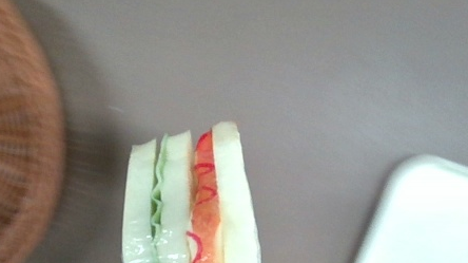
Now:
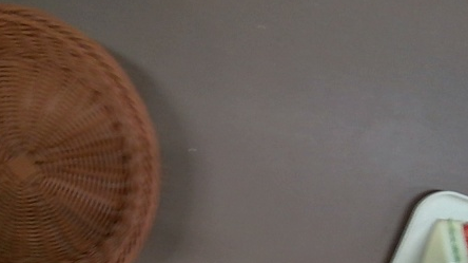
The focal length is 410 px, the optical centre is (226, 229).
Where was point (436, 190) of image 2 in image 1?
[416, 155]
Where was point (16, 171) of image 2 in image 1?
out of view
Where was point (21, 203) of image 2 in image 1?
out of view
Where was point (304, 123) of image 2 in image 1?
[248, 72]
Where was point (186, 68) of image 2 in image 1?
[101, 6]
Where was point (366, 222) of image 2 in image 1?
[330, 196]
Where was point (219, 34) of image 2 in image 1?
out of view
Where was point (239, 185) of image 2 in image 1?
hidden
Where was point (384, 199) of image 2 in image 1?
[351, 167]
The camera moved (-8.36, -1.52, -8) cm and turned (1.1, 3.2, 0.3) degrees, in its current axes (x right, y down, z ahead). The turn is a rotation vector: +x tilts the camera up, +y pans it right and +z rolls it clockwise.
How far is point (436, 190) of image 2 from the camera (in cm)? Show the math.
In image 1: (416, 155)
Lens distortion: small
With the camera's turn undone = (416, 155) rotated by (-1.1, -3.2, -0.3) degrees = (388, 164)
Parallax in x = 388 - 436 = -48 px
Pixels from centre = 388 - 226 = 162 px
Depth = (focal length * move right - pixels from centre * move ahead) / parallax = (410 * (-8.36) - 162 * (-8)) / (-48) = (-3427.6 - (-1296)) / (-48) = -2131.6 / (-48) = 44.4 cm
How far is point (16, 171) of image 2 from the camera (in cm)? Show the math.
In image 1: out of view, so can't triangulate
Depth ~ 42.9 cm
